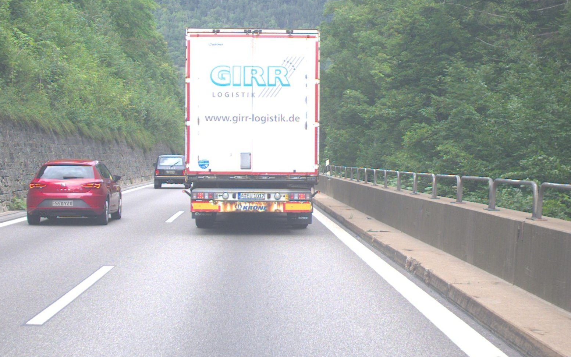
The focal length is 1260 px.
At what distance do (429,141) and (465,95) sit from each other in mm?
13488

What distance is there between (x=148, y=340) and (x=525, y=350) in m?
3.04

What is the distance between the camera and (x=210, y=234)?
23909 mm

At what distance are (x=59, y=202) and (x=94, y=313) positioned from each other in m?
14.3

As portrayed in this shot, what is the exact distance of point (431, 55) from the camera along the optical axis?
5323cm

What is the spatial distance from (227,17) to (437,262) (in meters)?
8.55

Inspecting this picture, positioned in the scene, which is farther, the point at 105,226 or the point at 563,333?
the point at 105,226

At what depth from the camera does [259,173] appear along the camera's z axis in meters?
23.3

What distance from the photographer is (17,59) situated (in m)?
38.3

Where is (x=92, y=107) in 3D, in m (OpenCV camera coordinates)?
(-7.85, -2.87, 51.21)

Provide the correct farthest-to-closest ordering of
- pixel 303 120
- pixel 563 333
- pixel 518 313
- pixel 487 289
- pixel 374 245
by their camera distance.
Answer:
pixel 303 120 → pixel 374 245 → pixel 487 289 → pixel 518 313 → pixel 563 333

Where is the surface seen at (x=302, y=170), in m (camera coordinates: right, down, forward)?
(0.32, -0.15, 23.29)

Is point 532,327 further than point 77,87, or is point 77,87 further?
point 77,87

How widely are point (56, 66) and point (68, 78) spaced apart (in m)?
3.07

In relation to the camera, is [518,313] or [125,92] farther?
[125,92]

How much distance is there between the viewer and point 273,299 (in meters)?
13.2

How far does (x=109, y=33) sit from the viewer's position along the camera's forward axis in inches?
3020

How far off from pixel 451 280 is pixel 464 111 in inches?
1400

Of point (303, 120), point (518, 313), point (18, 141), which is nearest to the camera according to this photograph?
point (518, 313)

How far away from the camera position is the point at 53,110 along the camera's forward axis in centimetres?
4255

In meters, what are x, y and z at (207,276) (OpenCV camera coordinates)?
(-0.98, 1.21, 15.77)

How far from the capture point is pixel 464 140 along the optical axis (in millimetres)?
46560

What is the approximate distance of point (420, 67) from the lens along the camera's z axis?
53033 millimetres
